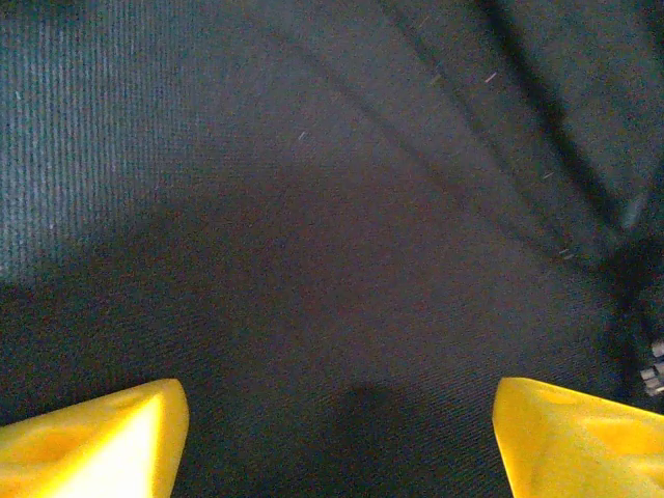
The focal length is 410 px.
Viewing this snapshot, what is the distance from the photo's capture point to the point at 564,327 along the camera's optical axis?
0.16m

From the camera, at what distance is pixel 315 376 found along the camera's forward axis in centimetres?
11.3

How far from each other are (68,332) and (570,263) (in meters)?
0.17

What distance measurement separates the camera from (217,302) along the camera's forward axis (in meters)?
0.10

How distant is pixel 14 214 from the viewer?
0.290ft

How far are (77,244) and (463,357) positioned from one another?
117mm

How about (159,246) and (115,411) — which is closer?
(115,411)

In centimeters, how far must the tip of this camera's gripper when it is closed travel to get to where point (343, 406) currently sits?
2.5

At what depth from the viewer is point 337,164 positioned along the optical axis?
125 millimetres

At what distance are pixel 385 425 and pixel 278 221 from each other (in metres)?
0.07

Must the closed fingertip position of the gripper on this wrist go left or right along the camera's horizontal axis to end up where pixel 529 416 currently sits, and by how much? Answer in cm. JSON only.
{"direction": "right", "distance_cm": 3.6}

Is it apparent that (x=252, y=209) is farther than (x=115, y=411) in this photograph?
Yes

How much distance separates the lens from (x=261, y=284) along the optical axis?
0.11 m

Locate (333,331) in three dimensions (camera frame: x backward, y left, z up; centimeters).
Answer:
(-11.7, 0.0, -2.4)

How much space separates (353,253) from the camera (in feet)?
0.40

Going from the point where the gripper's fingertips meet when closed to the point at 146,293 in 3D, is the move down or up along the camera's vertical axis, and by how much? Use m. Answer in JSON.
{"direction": "up", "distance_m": 0.024}

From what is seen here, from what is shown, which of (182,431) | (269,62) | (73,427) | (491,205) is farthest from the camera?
(491,205)

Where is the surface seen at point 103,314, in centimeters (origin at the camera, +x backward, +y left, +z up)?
(-9.3, 5.3, -1.6)

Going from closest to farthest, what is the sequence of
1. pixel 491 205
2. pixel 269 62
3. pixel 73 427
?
1. pixel 73 427
2. pixel 269 62
3. pixel 491 205

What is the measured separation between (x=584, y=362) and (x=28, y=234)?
0.618 ft

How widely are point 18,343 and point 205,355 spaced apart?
0.04 m

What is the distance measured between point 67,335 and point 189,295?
0.089 feet

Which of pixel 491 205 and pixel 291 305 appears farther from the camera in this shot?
pixel 491 205

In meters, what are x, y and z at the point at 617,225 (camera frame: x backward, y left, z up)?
(-0.180, -0.127, 0.009)

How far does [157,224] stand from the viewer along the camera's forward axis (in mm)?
100

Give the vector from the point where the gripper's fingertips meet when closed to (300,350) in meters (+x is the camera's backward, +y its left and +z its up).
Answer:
(-0.019, 0.011, 0.006)

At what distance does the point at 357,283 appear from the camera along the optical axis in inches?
4.83
